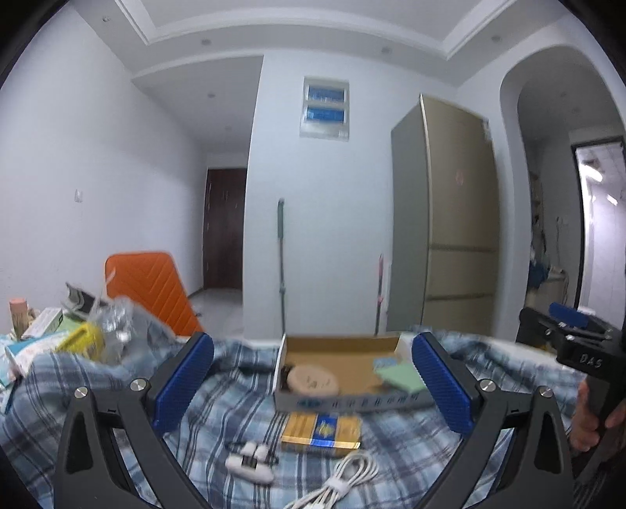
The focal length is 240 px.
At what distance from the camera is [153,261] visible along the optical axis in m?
0.798

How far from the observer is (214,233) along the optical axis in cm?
389.3

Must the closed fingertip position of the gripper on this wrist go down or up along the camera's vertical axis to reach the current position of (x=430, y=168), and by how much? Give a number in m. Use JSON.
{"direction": "up", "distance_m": 0.496}

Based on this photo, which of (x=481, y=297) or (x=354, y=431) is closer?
(x=354, y=431)

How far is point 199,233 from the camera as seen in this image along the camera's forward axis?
12.394ft

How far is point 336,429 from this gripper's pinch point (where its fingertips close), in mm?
184

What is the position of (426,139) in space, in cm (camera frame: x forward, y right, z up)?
(98.3, 56.4, 61.6)

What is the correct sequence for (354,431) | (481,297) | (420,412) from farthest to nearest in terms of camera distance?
1. (481,297)
2. (420,412)
3. (354,431)

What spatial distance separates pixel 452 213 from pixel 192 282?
11.948 feet

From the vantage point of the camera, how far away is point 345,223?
4.882 feet

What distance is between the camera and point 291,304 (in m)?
1.502

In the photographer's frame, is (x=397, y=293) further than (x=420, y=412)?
Yes

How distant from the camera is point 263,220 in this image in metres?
1.437

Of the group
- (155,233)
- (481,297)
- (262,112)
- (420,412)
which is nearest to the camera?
(420,412)

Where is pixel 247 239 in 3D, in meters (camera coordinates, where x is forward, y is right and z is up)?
(1.436, -0.404, 0.152)

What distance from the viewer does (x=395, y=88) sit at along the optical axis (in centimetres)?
141.4

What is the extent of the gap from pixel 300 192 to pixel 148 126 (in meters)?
1.935

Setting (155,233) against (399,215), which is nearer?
(399,215)

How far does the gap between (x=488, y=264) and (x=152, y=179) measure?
10.095 ft

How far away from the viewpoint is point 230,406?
0.906 feet

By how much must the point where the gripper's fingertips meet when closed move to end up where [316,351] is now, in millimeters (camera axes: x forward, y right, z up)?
(324, 8, -137)

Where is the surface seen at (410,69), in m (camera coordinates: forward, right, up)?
(1.402, 0.819, 1.639)

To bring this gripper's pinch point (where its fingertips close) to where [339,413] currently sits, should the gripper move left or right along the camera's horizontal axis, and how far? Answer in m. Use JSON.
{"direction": "right", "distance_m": 0.036}

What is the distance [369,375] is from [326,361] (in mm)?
88

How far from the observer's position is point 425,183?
1.048 metres

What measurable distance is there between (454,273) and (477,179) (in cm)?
53.4

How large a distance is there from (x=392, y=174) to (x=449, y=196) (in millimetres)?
561
